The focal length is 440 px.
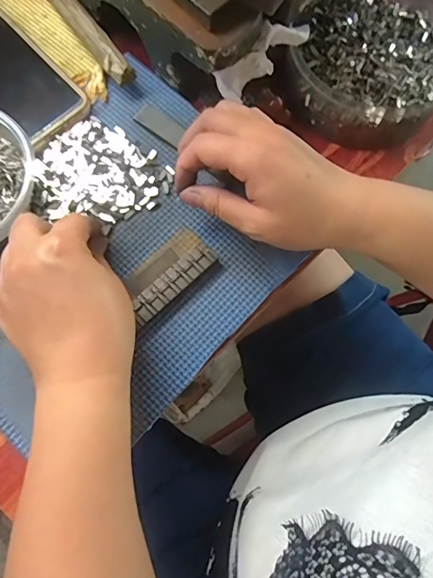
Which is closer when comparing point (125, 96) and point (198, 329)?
point (198, 329)

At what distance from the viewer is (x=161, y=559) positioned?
0.37 meters

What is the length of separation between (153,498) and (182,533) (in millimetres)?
41

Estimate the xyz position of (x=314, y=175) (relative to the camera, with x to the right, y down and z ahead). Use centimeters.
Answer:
(6.0, -6.9, 28.1)

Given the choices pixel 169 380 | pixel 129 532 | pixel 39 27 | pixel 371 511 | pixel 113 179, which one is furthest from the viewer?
pixel 39 27

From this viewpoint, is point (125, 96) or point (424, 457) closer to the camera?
point (424, 457)

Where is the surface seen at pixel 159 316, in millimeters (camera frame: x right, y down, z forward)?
(-41, 21, 317)

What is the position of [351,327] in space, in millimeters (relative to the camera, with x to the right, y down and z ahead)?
(136, 40, 450)

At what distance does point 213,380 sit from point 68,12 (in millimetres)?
821

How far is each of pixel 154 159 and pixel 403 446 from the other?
267 millimetres

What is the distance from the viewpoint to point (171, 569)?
36.7 centimetres

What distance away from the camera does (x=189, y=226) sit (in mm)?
341

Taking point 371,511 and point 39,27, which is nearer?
point 371,511

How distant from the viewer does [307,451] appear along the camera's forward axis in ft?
1.12

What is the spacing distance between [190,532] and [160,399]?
0.17m

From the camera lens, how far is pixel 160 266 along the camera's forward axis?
0.33m

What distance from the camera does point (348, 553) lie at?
179mm

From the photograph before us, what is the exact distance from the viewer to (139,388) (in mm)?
298

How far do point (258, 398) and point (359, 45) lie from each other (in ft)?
1.21

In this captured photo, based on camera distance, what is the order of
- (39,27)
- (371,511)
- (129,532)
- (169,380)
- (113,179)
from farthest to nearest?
(39,27) > (113,179) > (169,380) > (129,532) > (371,511)

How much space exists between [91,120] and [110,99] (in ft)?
0.09

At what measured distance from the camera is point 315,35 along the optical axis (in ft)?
1.23

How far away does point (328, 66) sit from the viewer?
0.37m
